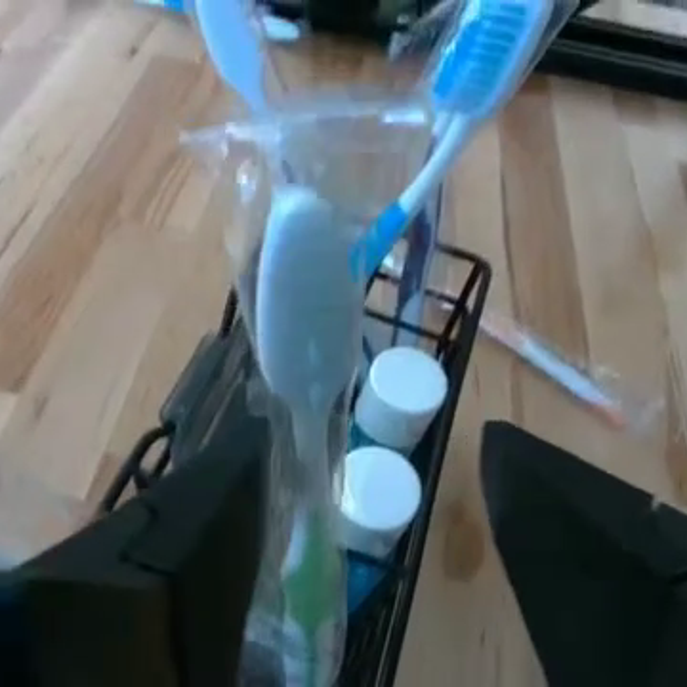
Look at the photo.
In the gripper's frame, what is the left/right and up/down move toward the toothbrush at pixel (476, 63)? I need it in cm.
right: 2.5 centimeters, then up: 6.8 centimeters
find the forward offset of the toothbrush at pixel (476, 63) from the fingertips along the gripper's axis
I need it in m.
approximately 0.056 meters
